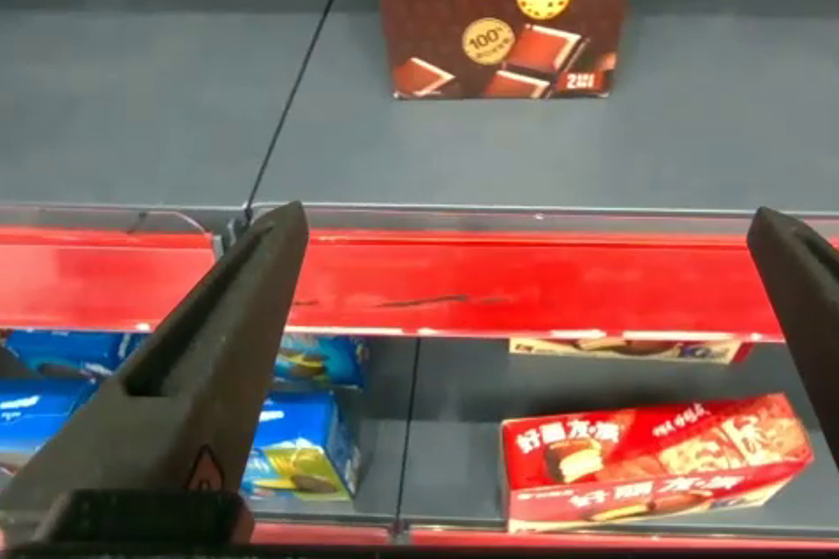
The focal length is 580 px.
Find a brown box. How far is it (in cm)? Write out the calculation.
Location: (503, 4)
Endpoints: (381, 12), (626, 12)
Size in the image = 626 - 381 = 245 px
True size ~ 8.9 cm
Distance from the camera = focal length * true size / size in the image = 580 * 8.9 / 245 = 21.1 cm
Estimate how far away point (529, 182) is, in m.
0.21
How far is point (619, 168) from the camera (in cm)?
20.9
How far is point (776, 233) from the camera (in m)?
0.11
